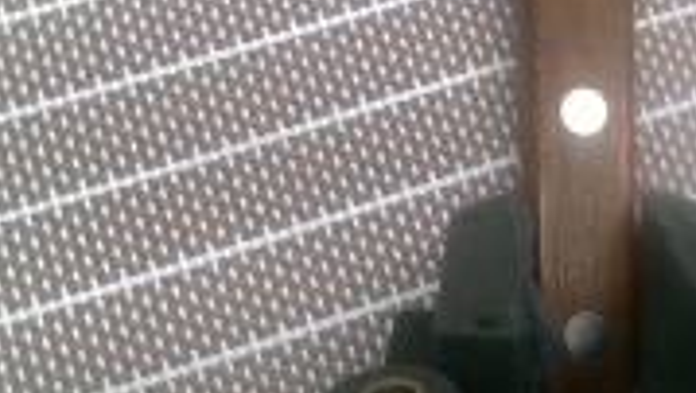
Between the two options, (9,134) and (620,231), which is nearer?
(620,231)

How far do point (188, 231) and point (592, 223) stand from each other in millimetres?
55

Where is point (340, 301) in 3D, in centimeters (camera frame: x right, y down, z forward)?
(-0.1, 1.4, 11.3)

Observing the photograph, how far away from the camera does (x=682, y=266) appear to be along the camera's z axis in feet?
0.26

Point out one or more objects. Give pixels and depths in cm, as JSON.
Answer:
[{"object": "striped woven placemat", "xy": [153, 83], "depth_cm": 12.2}, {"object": "table knife", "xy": [577, 83], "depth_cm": 9.2}]

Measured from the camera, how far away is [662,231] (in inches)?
3.31

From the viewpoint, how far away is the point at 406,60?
0.12 metres

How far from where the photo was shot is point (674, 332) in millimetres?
78

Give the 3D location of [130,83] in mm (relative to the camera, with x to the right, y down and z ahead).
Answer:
(-29, -15, 122)

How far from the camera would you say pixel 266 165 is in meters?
0.12

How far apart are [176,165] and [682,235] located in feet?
0.22

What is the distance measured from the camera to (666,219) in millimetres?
85

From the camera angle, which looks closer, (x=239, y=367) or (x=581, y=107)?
(x=581, y=107)

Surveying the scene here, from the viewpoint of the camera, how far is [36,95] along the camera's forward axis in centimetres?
12.4

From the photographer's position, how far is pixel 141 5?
0.409 ft
